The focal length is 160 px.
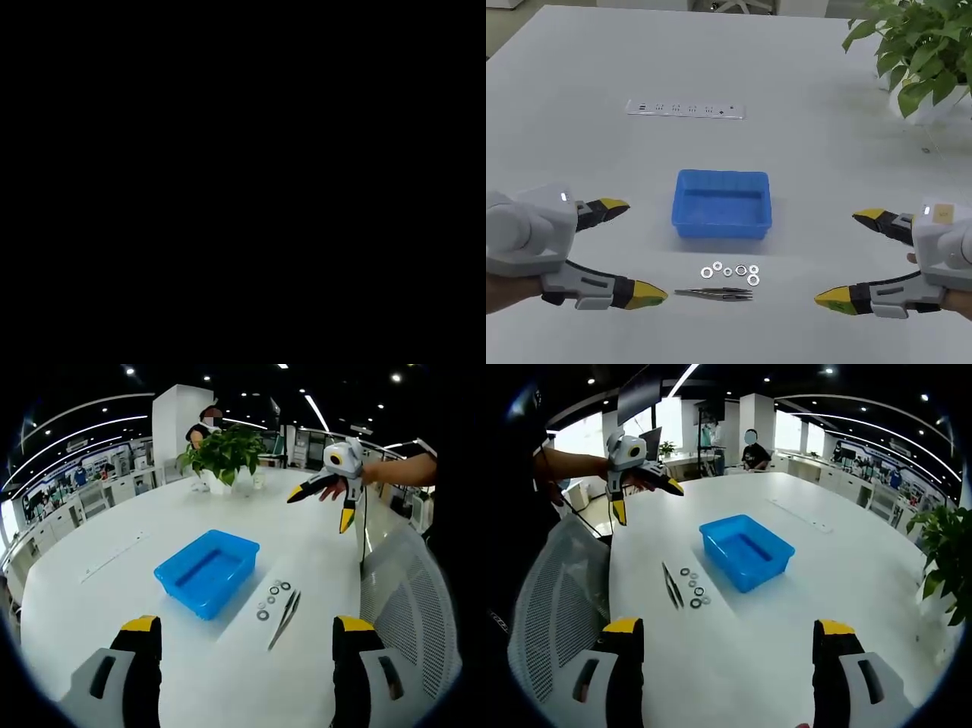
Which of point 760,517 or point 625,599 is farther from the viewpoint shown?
point 760,517

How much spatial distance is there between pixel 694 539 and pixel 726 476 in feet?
2.297

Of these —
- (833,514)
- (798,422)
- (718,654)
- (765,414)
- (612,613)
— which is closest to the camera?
(718,654)

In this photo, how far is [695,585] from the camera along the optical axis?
0.277m

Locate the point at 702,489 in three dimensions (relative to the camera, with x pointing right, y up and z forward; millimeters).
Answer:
(-128, 284, 716)

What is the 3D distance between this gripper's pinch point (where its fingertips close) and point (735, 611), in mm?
117

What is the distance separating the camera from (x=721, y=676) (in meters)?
0.156

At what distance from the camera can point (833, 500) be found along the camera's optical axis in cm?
71.5

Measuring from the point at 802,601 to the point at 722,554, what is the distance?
0.538 feet

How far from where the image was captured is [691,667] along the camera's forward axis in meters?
0.162

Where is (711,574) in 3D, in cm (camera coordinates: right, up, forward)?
(-3.5, -4.8, 29.6)

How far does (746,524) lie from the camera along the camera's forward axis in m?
0.381

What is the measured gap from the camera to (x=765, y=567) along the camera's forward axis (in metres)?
0.244

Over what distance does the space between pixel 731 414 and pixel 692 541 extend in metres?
4.574

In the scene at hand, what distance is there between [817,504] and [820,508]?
0.041m

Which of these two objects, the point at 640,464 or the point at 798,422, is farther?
the point at 798,422

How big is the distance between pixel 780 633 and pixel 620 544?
0.429m

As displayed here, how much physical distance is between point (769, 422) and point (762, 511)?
454.9 centimetres

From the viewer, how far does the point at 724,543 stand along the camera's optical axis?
14.59 inches

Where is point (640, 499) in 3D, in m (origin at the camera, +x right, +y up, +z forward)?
(-0.419, 0.235, 0.645)

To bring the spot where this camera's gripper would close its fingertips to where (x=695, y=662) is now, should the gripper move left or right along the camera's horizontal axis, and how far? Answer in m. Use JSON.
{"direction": "left", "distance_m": 0.049}

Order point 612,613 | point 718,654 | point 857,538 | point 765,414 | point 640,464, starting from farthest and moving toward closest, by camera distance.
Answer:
point 765,414 → point 857,538 → point 640,464 → point 612,613 → point 718,654

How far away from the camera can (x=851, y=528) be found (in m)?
0.473

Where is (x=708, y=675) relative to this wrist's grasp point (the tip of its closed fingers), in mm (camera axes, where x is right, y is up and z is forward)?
(-31, -97, 30)

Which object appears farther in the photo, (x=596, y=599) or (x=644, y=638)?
(x=596, y=599)

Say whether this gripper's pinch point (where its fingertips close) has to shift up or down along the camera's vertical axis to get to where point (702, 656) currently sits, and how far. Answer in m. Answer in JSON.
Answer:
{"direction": "down", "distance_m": 0.080}

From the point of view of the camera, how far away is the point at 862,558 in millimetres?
338
